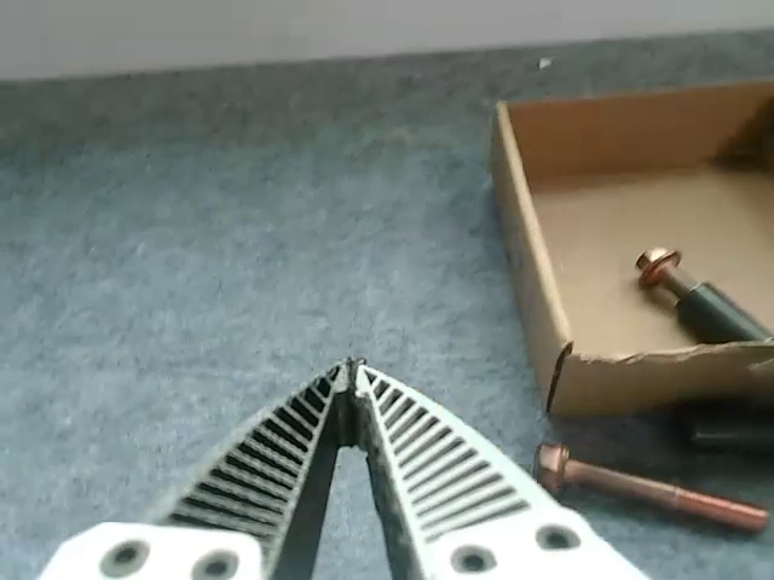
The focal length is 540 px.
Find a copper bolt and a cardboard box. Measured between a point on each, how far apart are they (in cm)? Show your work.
Copper bolt: at (558, 470), depth ≈ 19.2 cm
Cardboard box: at (602, 180), depth ≈ 30.6 cm
Offset in the image plane ≈ 13.9 cm
Depth offset = 30.6 − 19.2 = 11.4 cm
Distance = √(offset in the image plane² + depth offset²) = √(13.9² + 11.4²) = 18.0 cm
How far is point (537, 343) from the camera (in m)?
0.223
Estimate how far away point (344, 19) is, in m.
0.427
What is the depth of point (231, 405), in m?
0.244
